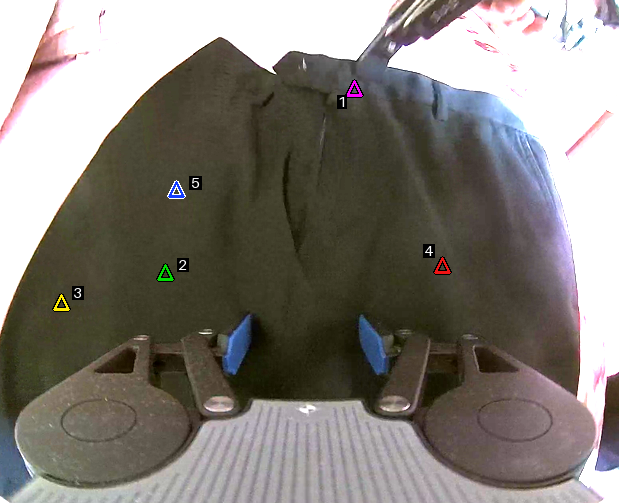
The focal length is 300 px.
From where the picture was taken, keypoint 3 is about 14 cm away.
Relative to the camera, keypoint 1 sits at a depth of 21 cm.
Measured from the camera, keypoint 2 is 15 cm away.
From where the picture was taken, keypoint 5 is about 18 cm away.
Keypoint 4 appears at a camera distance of 16 cm.
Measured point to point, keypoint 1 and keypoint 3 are 26 cm apart.
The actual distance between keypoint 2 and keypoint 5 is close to 6 cm.
